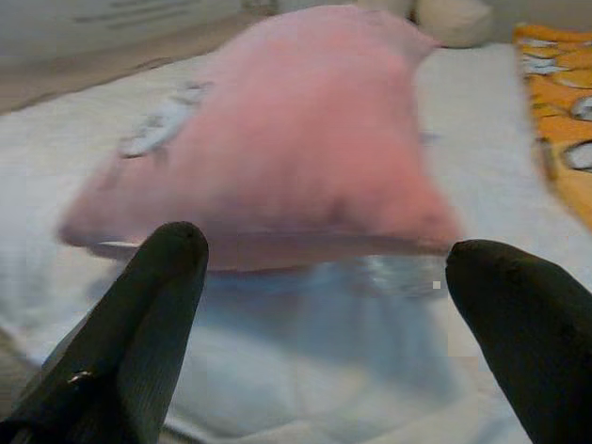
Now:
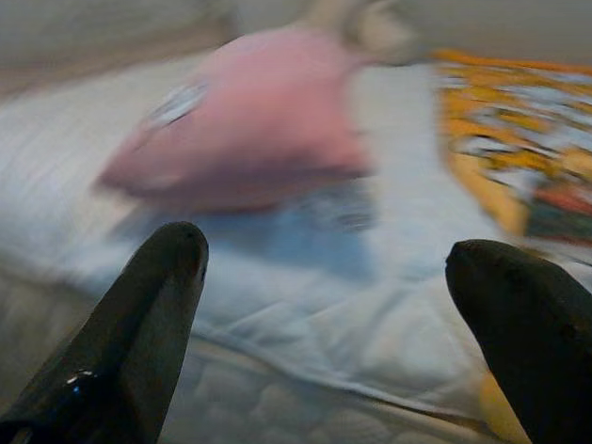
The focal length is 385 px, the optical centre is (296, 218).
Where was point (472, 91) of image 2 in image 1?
[569, 76]
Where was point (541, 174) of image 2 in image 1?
out of view
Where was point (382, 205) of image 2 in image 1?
hidden
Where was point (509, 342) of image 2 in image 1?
on the gripper
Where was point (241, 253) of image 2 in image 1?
[255, 331]
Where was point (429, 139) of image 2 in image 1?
[518, 146]
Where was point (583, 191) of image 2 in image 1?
out of view
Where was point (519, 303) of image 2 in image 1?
on the gripper
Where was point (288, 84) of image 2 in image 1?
[323, 90]
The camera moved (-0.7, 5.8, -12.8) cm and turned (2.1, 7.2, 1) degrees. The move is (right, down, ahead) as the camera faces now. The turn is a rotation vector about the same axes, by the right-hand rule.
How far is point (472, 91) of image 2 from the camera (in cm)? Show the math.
Same point in image 1: (569, 76)
Lens distortion: small
With the camera's turn undone = (569, 76) rotated by (-2.1, -7.2, -1) degrees = (497, 98)
Disparity in x = 497 − 472 = 25 px
Pixels from centre = 497 − 296 = 201 px
Depth = (focal length × move right − pixels from centre × move ahead) ÷ disparity = (385 × (-0.7) − 201 × (-12.8)) ÷ 25 = (-269.5 − (-2572.8)) ÷ 25 = 2303.3 ÷ 25 = 92.1 cm
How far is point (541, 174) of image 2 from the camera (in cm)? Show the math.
Same point in image 1: out of view, so can't triangulate
Estimated depth ≈ 51.9 cm
